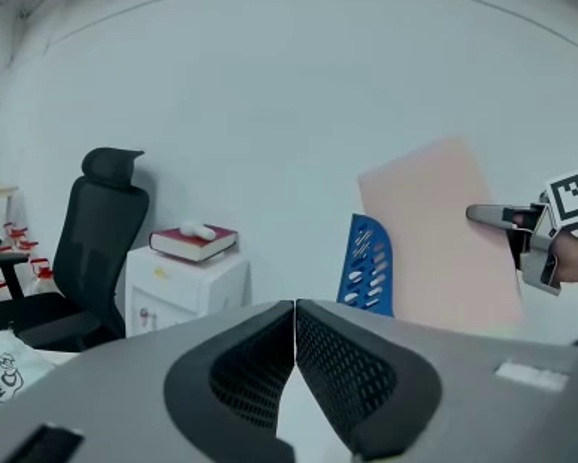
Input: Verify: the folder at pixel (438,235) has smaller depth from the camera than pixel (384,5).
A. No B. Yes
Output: B. Yes
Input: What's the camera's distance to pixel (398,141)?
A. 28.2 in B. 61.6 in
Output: A. 28.2 in
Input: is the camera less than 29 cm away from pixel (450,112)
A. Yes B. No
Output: B. No
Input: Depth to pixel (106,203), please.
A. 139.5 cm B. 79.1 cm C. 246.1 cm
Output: B. 79.1 cm
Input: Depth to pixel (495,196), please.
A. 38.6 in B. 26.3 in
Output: B. 26.3 in
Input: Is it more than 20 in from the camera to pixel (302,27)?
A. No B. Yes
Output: B. Yes
